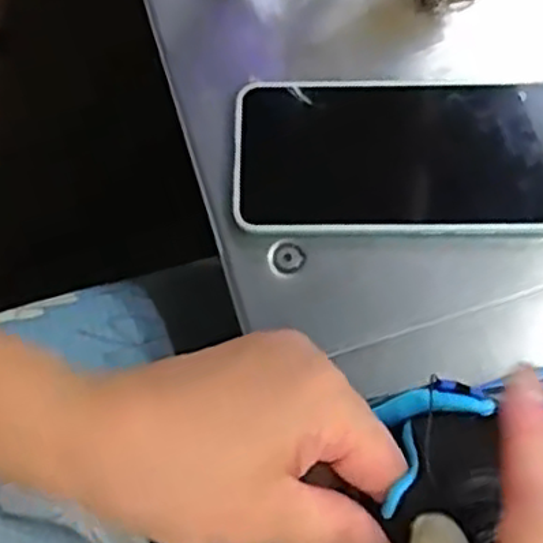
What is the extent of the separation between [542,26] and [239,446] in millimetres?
288

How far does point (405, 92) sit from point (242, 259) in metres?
0.12

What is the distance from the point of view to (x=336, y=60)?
41.3 centimetres

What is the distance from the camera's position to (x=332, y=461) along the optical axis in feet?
0.86

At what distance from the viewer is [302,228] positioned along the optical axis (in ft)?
1.29

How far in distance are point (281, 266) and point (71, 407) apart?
182 mm

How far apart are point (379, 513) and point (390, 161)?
0.18m

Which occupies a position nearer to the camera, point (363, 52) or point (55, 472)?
point (55, 472)

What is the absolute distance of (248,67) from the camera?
16.53 inches

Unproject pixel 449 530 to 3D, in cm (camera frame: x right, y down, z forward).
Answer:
(5.6, 8.1, 25.3)

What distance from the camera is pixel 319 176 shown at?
396mm

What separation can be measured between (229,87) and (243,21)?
3.7 centimetres

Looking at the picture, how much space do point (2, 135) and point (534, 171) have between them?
548 mm

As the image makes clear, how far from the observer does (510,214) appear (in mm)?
381

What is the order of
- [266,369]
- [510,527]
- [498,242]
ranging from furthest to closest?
1. [498,242]
2. [266,369]
3. [510,527]

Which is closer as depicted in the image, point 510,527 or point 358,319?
point 510,527

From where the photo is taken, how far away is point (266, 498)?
0.803ft

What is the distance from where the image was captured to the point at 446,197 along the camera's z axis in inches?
15.16

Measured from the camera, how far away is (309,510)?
10.00 inches

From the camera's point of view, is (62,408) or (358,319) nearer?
(62,408)

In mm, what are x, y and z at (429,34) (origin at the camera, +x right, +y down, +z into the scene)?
(81, -121, 416)

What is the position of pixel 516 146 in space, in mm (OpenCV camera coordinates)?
(119, -61, 390)

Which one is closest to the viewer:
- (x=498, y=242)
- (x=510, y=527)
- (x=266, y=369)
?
(x=510, y=527)
